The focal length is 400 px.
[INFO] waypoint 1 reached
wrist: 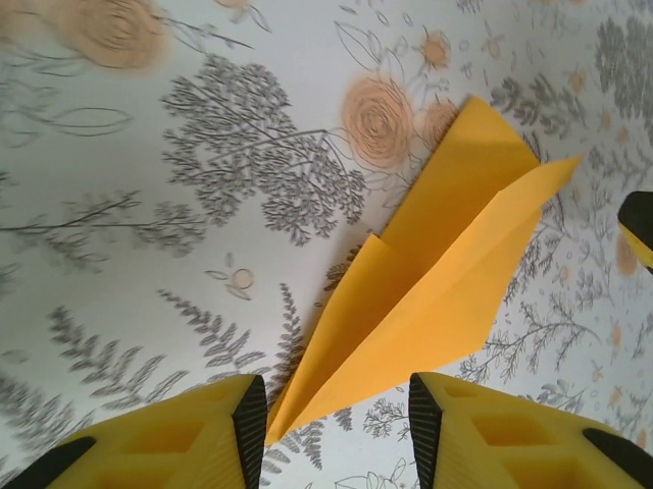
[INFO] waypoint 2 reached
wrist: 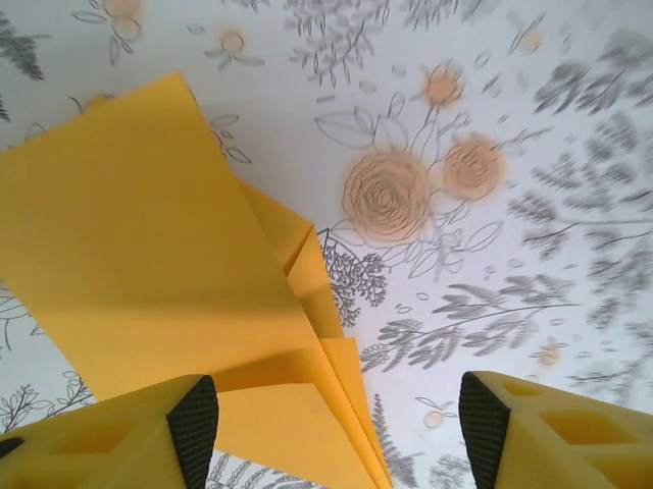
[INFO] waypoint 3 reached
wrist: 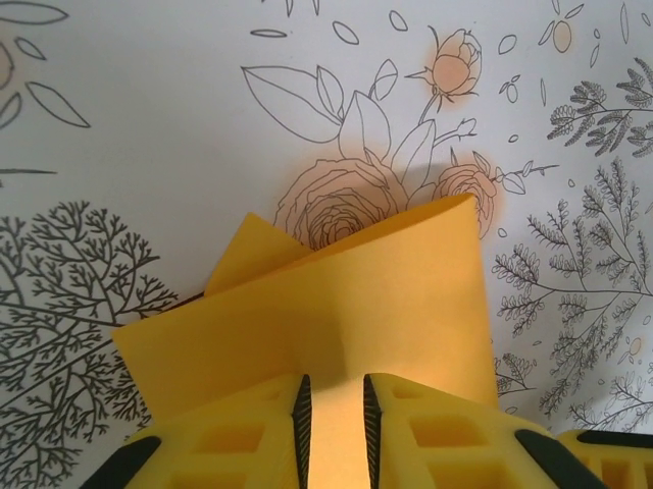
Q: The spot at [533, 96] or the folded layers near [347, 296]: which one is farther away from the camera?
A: It would be the spot at [533, 96].
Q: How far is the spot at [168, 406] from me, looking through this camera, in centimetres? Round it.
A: 9 cm.
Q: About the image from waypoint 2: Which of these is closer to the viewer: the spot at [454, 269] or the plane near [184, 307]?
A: That would be the plane near [184, 307].
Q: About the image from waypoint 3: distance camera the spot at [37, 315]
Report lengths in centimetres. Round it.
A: Depth: 7 cm.
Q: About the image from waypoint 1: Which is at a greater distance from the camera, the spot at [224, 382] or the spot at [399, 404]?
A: Probably the spot at [399, 404].
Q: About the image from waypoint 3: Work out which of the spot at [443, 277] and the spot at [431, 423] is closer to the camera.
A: The spot at [431, 423] is the nearer one.
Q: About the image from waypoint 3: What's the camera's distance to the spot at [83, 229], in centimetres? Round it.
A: Close to 7 cm.
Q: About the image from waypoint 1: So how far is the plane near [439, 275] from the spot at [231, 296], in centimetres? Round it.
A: Somewhere around 9 cm.
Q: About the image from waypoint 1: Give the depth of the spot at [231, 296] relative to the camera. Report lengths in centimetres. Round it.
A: It's 14 cm away.
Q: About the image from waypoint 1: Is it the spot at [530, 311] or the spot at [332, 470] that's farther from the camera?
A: The spot at [530, 311] is the more distant one.
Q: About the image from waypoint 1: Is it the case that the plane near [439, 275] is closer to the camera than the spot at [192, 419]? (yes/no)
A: No.
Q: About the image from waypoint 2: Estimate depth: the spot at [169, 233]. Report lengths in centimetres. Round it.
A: 12 cm or so.
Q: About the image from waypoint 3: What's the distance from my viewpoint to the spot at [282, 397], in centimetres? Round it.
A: Estimated at 8 cm.
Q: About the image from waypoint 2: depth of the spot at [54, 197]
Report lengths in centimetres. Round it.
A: Depth: 12 cm.
